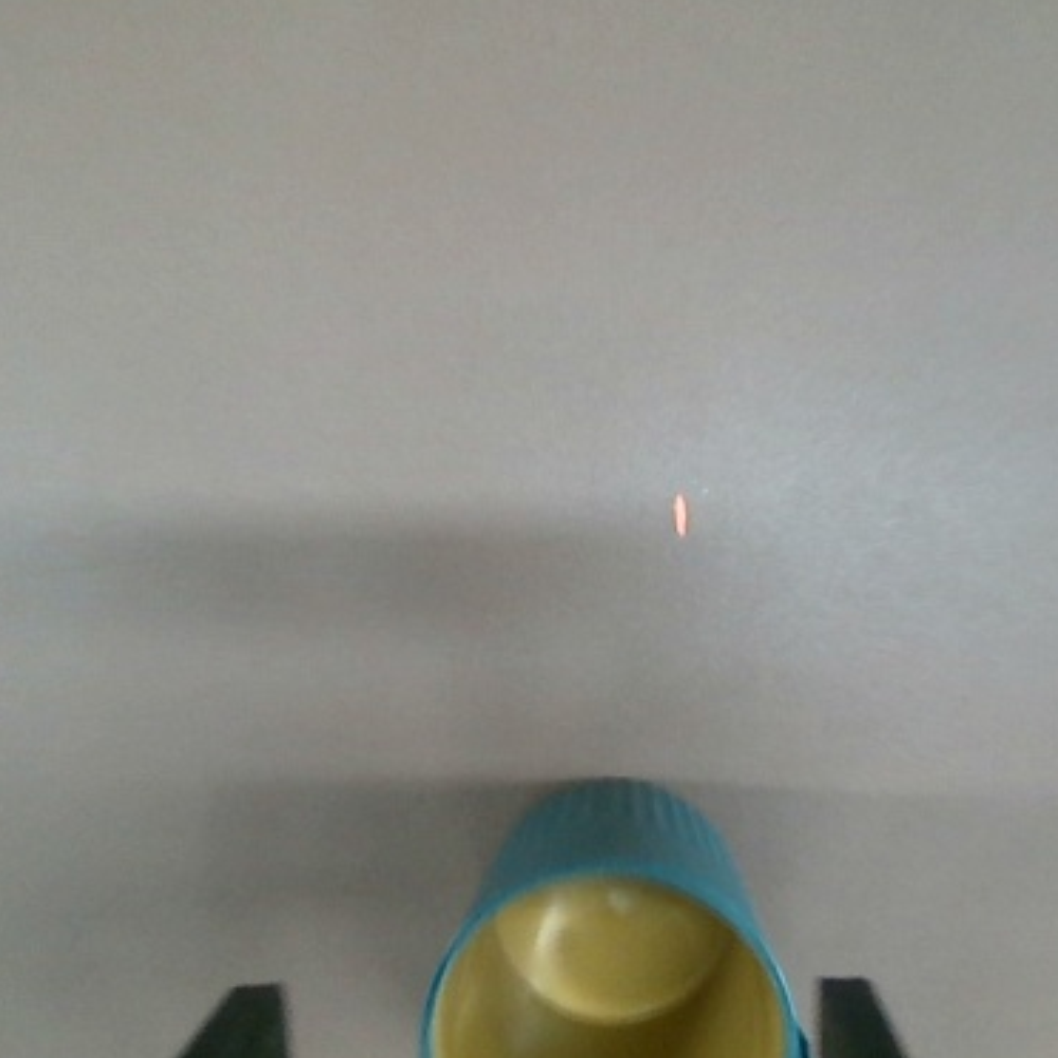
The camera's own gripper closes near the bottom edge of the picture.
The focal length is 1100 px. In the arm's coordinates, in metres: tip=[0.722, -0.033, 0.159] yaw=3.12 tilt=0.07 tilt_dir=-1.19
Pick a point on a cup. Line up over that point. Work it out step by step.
Cup: pixel (612, 1045)
Going straight down, the gripper lands at: (585, 850)
Gap right in the image ≈ 0.004 m
Gap up in the image ≈ -0.072 m
Image right, in the arm's axes = (cos(yaw), sin(yaw)) = (cos(3.12), sin(3.12)) = (-1.000, 0.022)
Image up, in the arm's axes = (-sin(yaw), cos(yaw)) = (-0.022, -1.000)
Move = gap right * image right + gap up * image up = 0.004 * (-1.000, 0.022) + (-0.072) * (-0.022, -1.000) = (-0.002, 0.072) m
Target = tip + move = (0.722, -0.033) + (-0.002, 0.072) = (0.720, 0.039) m
Length of the move = sqrt((-0.002)^2 + 0.072^2) = 0.072 m
Lined up before the move (within 0.02 m)? 0.072 >= 0.02, so no
